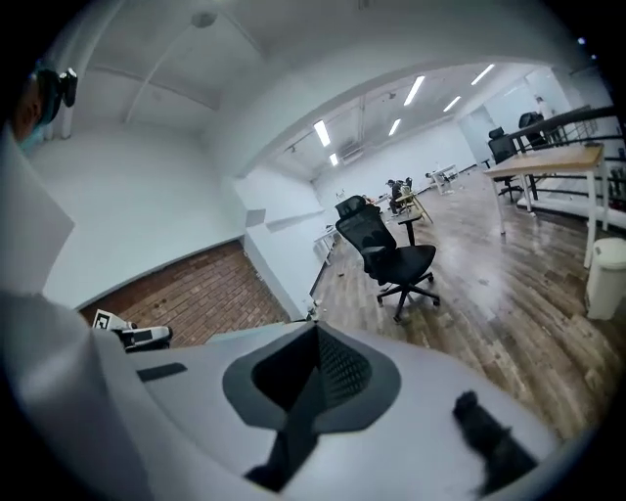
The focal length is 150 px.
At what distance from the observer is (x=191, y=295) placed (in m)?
0.98

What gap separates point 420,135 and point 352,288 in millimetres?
6741

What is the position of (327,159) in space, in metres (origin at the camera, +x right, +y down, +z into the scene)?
(0.446, -3.702, 5.529)

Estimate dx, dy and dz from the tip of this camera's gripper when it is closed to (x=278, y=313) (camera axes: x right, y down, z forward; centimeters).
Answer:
(-47.9, 76.1, 166.9)

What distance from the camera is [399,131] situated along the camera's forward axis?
457.6cm

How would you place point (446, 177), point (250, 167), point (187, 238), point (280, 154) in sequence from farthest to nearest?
point (446, 177) → point (280, 154) → point (250, 167) → point (187, 238)

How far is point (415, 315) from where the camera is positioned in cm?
110.7

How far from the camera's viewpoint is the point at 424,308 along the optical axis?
1109 mm

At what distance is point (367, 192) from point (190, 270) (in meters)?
6.27

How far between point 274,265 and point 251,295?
458 mm

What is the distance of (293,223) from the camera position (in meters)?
3.44

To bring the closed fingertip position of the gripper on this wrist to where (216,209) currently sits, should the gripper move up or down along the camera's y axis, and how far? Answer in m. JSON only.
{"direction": "up", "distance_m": 0.501}

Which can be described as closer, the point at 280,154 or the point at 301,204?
the point at 280,154

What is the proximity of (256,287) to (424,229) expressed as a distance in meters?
3.10

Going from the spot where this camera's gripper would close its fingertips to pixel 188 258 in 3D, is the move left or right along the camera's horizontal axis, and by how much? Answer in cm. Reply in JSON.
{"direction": "left", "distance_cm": 113.6}

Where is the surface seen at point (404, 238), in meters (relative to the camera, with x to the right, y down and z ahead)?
(1.802, -0.240, 2.765)

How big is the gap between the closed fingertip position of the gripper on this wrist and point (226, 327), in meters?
1.45

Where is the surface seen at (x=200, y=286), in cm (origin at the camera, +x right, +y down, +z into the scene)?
(-102.2, 31.9, 108.7)

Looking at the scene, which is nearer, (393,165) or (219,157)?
(219,157)

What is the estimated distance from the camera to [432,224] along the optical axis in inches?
97.73

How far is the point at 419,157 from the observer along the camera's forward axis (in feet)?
15.33

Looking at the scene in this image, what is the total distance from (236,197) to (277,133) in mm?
857

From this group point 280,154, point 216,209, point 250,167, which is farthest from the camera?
point 280,154

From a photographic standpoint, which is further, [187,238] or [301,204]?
[301,204]

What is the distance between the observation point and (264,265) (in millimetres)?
1753

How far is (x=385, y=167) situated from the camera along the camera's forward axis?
5219 millimetres

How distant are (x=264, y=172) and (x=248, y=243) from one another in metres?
2.13
